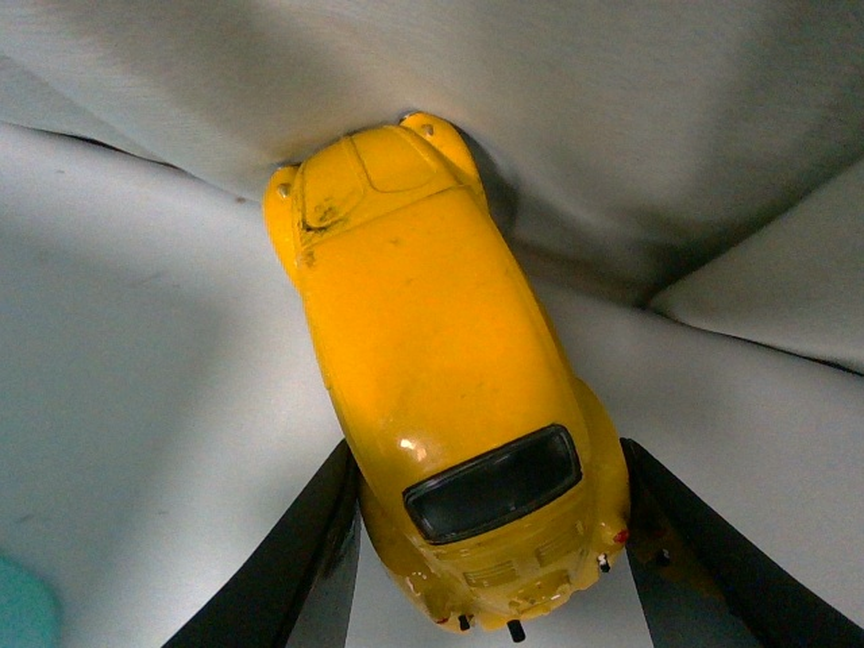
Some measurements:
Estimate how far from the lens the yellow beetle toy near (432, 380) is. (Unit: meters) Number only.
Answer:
0.075
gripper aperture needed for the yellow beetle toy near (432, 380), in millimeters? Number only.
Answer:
33
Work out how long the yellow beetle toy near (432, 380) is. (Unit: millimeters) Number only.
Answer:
83
